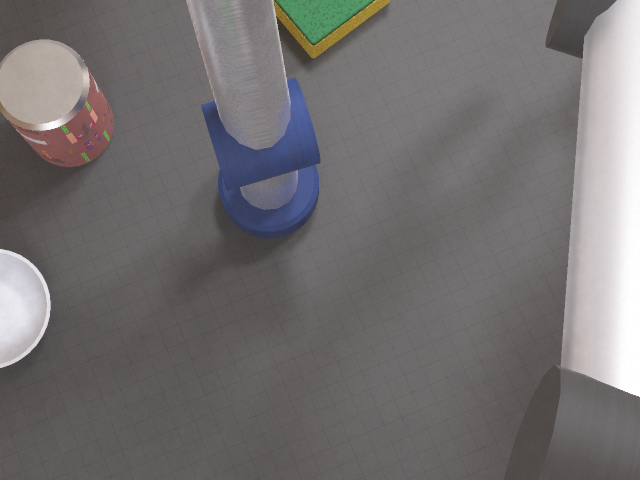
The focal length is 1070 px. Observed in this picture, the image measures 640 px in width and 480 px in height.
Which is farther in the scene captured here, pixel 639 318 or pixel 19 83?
pixel 19 83

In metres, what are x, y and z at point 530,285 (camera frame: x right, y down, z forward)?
(0.177, 0.038, 0.901)

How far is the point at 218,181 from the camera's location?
2.905 ft

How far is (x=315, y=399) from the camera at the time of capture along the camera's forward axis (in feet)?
2.89

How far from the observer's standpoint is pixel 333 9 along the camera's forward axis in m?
0.91

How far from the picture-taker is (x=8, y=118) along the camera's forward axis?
0.82 metres

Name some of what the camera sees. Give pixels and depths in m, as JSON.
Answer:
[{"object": "can", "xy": [55, 103], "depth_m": 0.816}]

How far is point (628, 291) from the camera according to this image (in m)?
0.46

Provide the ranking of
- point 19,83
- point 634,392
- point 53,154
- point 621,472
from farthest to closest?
point 53,154
point 19,83
point 634,392
point 621,472

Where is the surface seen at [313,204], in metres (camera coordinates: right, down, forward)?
(-0.005, -0.029, 0.882)

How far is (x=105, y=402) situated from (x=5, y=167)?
0.22 meters

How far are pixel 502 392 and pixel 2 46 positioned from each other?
1.721ft

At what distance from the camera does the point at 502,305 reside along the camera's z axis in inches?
35.33

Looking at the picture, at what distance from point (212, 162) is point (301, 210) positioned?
9.9cm

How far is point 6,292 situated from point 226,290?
183 millimetres

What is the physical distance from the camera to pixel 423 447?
0.87 m

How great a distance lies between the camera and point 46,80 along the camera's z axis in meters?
0.82

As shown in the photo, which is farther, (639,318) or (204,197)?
(204,197)
